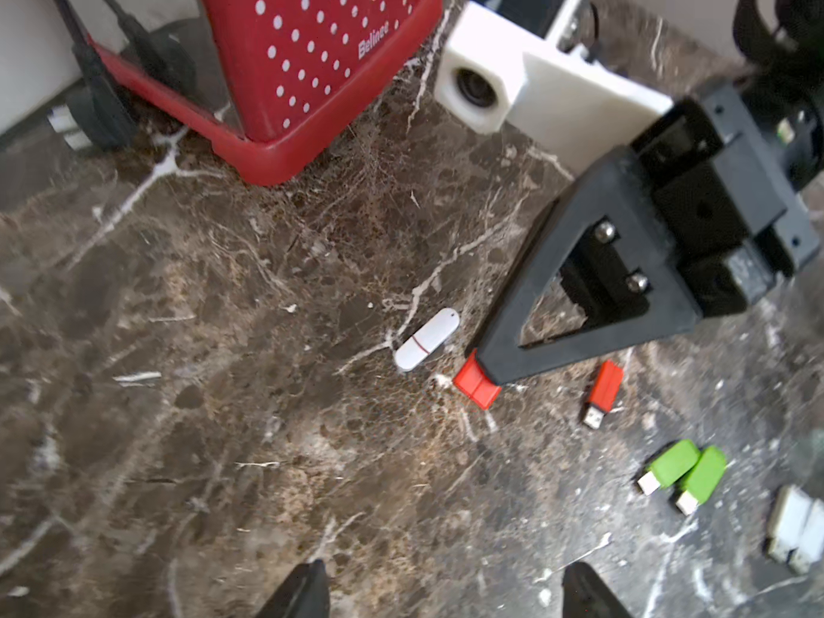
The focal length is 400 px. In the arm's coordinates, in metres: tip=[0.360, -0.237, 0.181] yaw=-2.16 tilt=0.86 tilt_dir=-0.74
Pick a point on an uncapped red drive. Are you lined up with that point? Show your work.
Uncapped red drive: at (602, 392)
Where the gripper would land, going straight down: (393, 552)
Offset right in the image ≈ 0.152 m
Offset up in the image ≈ 0.103 m
Image right, in the arm's axes = (cos(yaw), sin(yaw)) = (cos(-2.16), sin(-2.16)) = (-0.556, -0.831)
Image up, in the arm's axes = (-sin(yaw), cos(yaw)) = (0.831, -0.556)
Move = offset right × image right + offset up × image up = 0.152 × (-0.556, -0.831) + 0.103 × (0.831, -0.556) = (0.001, -0.184) m
Target = tip + move = (0.360, -0.237) + (0.001, -0.184) = (0.361, -0.421) m
Distance to move = √(0.001² + (-0.184)²) = 0.184 m
Lined up (within 0.02 m)? 0.184 ≥ 0.02, so no
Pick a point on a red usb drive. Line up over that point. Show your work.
Red usb drive: at (477, 386)
Where the gripper would land, going straight down: (393, 552)
Offset right in the image ≈ 0.020 m
Offset up in the image ≈ 0.060 m
Image right, in the arm's axes = (cos(yaw), sin(yaw)) = (cos(-2.16), sin(-2.16)) = (-0.556, -0.831)
Image up, in the arm's axes = (-sin(yaw), cos(yaw)) = (0.831, -0.556)
Move = offset right × image right + offset up × image up = 0.020 × (-0.556, -0.831) + 0.060 × (0.831, -0.556) = (0.039, -0.050) m
Target = tip + move = (0.360, -0.237) + (0.039, -0.050) = (0.399, -0.287) m
Distance to move = √(0.039² + (-0.050)²) = 0.063 m
Lined up already (within 0.02 m)? 0.063 ≥ 0.02, so no
